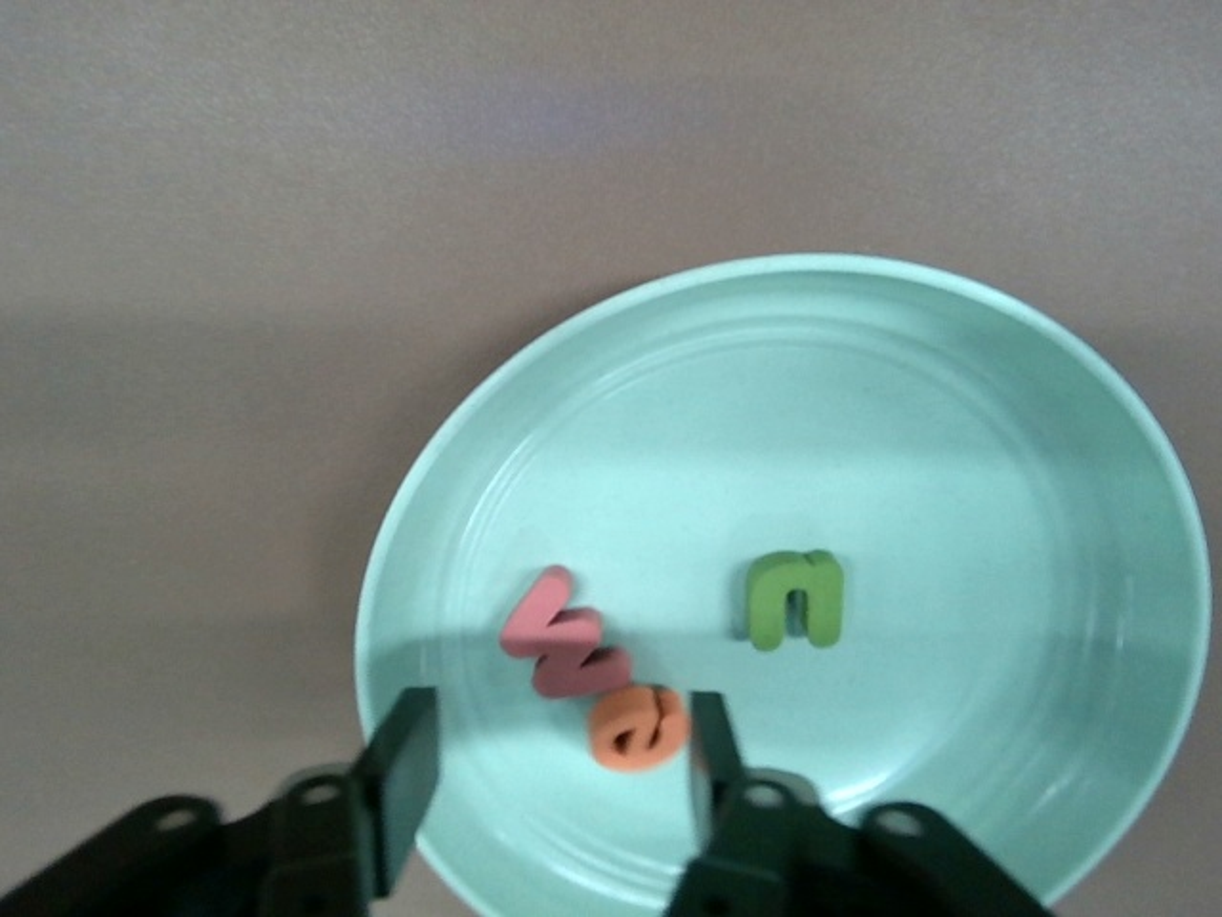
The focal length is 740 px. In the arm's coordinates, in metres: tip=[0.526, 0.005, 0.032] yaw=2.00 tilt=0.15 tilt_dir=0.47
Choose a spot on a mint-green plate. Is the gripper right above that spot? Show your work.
Mint-green plate: at (881, 411)
Spot straight below the gripper: (571, 672)
Offset right in the picture ≈ 0.075 m
Offset up in the picture ≈ 0.065 m
Picture right, in the arm's axes = (cos(yaw), sin(yaw)) = (cos(2.00), sin(2.00)) = (-0.416, 0.909)
Picture up, in the arm's axes = (-sin(yaw), cos(yaw)) = (-0.909, -0.416)
Move = offset right × picture right + offset up × picture up = 0.075 × (-0.416, 0.909) + 0.065 × (-0.909, -0.416) = (-0.090, 0.041) m
Target = tip + move = (0.526, 0.005) + (-0.090, 0.041) = (0.436, 0.046) m
Distance to move = √((-0.090)² + 0.041²) = 0.099 m
Lined up (within 0.02 m)? 0.099 ≥ 0.02, so no
